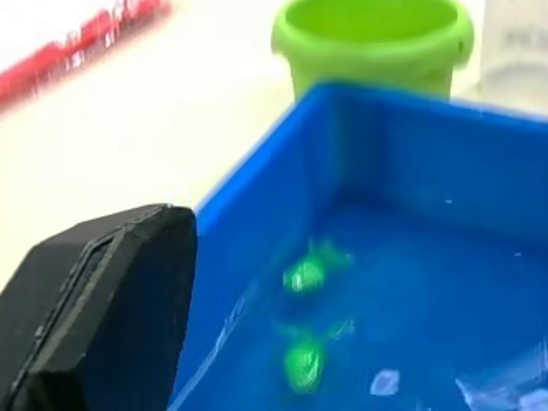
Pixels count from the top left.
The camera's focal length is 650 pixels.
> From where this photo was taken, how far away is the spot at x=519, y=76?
roughly 17.0 inches
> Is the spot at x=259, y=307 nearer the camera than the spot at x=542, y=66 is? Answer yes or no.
yes
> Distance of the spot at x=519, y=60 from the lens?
roughly 16.7 inches
